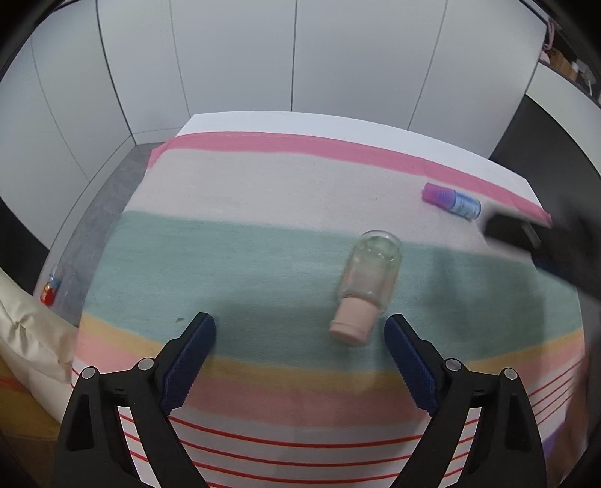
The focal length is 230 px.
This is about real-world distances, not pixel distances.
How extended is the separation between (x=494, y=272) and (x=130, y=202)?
31.2 centimetres

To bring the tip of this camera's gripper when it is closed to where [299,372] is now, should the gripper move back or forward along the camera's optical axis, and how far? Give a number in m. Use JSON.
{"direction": "back", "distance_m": 0.024}

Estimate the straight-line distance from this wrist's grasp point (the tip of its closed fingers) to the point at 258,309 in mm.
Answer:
24

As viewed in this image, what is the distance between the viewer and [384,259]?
127mm

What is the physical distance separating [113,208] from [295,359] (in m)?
1.04

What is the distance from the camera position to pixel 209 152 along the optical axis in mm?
188

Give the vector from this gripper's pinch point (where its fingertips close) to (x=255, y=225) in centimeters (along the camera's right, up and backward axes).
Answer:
(-2.8, 5.3, -1.9)

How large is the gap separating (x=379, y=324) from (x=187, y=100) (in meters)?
1.08

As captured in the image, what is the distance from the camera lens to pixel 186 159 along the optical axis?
0.599ft

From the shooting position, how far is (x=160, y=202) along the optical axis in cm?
15.6

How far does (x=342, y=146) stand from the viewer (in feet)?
0.66

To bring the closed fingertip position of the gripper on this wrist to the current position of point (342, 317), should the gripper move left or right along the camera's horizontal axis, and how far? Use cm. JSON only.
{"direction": "right", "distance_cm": 2.2}

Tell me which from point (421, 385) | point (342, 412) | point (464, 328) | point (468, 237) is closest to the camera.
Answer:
point (421, 385)

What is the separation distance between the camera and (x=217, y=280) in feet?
0.42

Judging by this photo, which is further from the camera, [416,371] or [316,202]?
[316,202]

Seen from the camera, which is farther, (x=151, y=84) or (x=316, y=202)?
(x=151, y=84)

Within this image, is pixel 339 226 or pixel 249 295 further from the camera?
pixel 339 226

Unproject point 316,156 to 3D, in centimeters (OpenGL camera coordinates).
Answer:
(1.5, 8.5, -19.0)

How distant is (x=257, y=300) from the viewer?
12.4 centimetres

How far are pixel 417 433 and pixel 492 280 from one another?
13.0 cm

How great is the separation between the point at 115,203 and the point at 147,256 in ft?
3.11

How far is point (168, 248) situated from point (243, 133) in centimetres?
13.9

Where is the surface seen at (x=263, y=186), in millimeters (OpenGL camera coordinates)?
(-27, 50, -167)

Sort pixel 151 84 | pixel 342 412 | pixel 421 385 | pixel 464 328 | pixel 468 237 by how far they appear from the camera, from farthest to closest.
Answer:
pixel 151 84, pixel 468 237, pixel 464 328, pixel 342 412, pixel 421 385

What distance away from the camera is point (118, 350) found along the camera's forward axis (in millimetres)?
99

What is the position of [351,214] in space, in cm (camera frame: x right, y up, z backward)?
(3.7, 2.8, -15.9)

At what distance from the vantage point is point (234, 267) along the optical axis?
0.437ft
